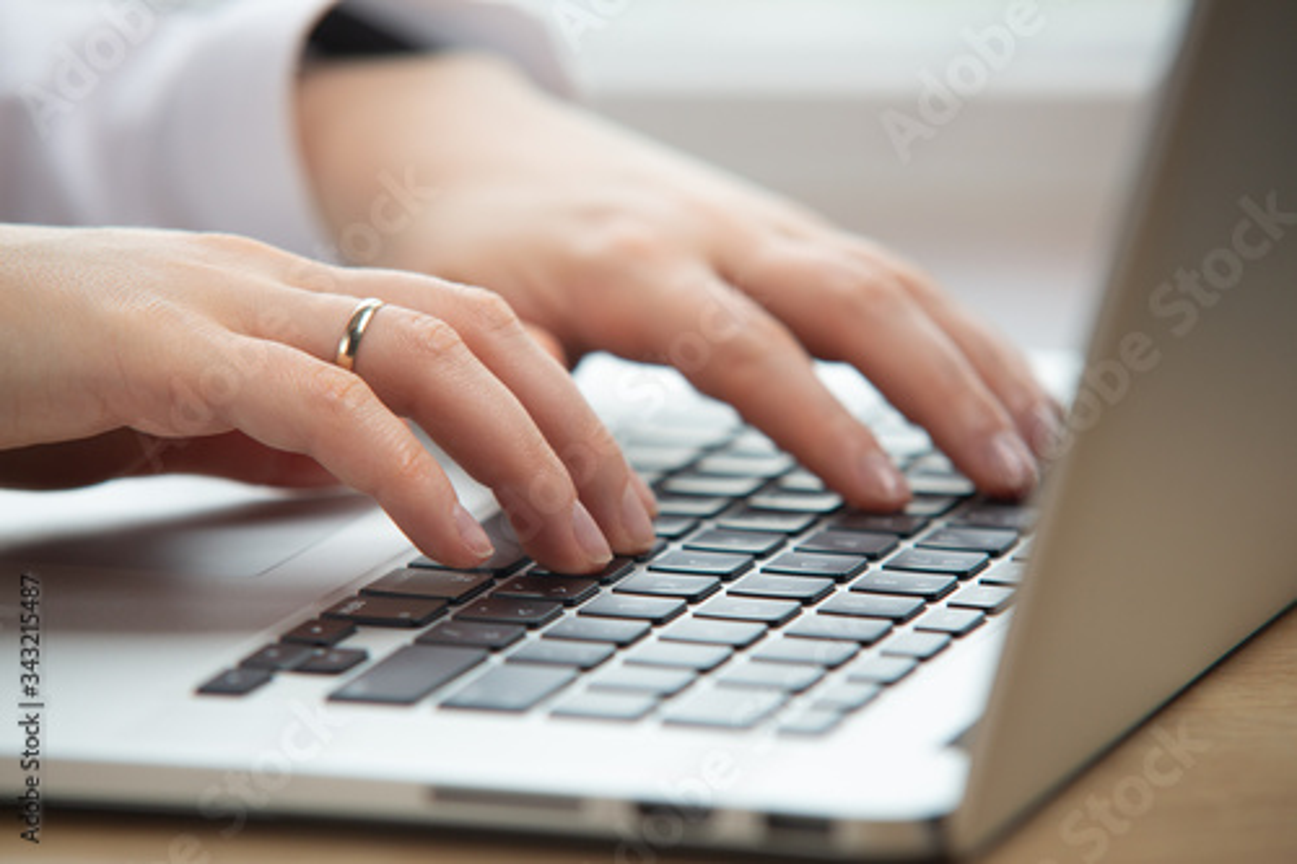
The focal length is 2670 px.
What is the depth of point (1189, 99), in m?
0.419
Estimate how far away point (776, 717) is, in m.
0.456
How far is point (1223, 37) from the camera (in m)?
0.421
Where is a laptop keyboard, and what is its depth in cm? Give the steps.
Position in the image: (688, 600)
Endpoints: (206, 686), (1023, 546)
Apparent span = √((1023 − 206)² + (686 − 546)²) = 829 px
Actual span ≈ 16.0 cm
Distance = focal length × actual span / apparent span = 2670 × 16.0 / 829 = 51.5 cm
